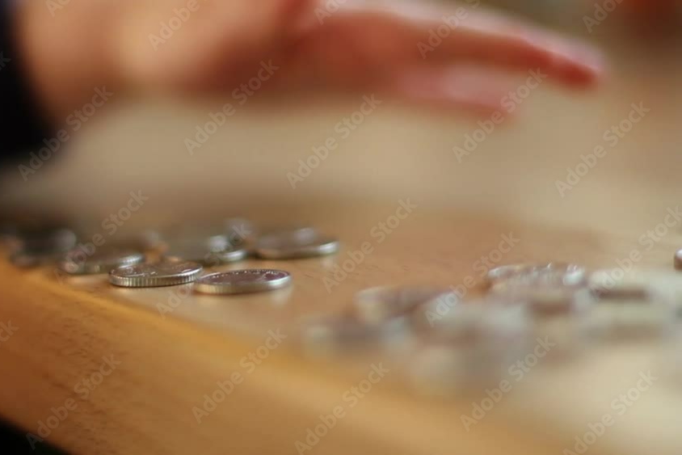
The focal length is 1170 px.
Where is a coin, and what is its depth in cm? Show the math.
Position in the image: (351, 334)
Edges: (302, 334), (410, 333)
Size in pixels = sqrt((410 - 302)^2 + (334 - 333)^2) = 108 px
Real size ≈ 2.2 cm
Distance from the camera = focal length * real size / size in pixels = 1170 * 2.2 / 108 = 23.8 cm
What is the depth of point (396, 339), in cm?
23.5
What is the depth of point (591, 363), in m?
0.219
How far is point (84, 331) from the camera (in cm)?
28.0
